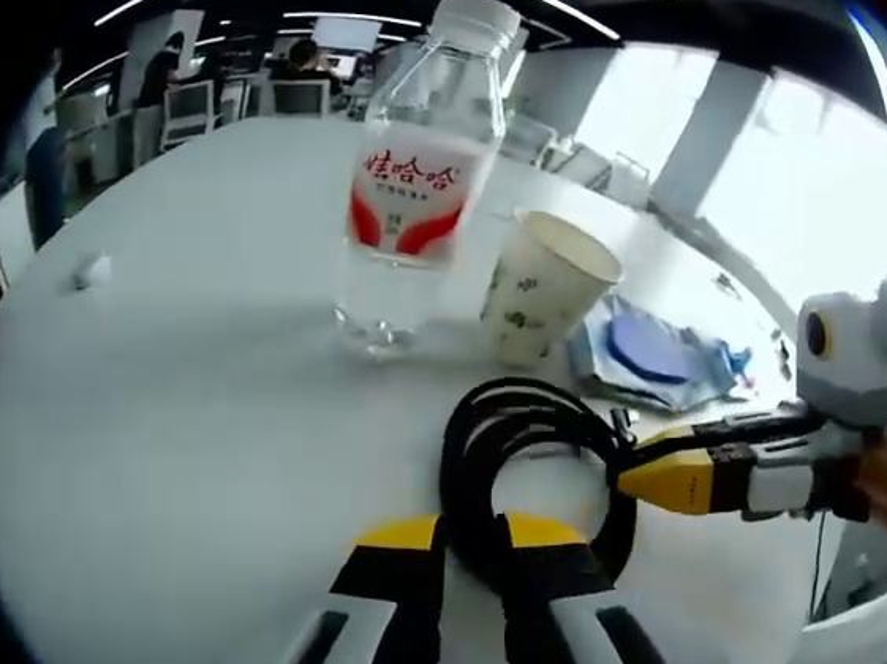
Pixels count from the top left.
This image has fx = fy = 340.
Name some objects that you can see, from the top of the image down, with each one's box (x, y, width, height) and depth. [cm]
- office chair: [500, 114, 58, 52], 257.4 cm
- office chair: [552, 144, 60, 46], 135.9 cm
- office chair: [601, 153, 50, 56], 181.0 cm
- white paper cup: [481, 212, 142, 155], 15.1 cm

